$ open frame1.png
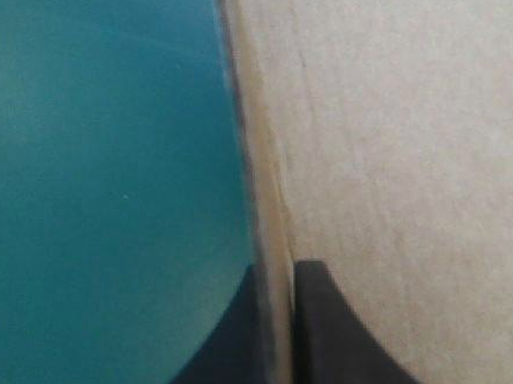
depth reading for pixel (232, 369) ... 8.0 centimeters
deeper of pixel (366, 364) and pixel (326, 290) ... pixel (326, 290)
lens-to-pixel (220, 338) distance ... 8.9 centimeters
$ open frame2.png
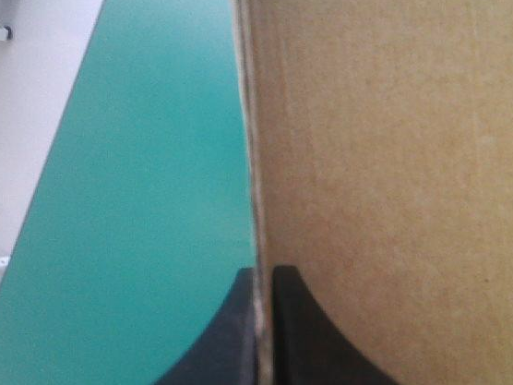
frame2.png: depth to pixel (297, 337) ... 8.3 centimeters
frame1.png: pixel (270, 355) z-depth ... 8.6 centimeters
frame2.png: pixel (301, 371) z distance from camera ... 7.2 centimeters
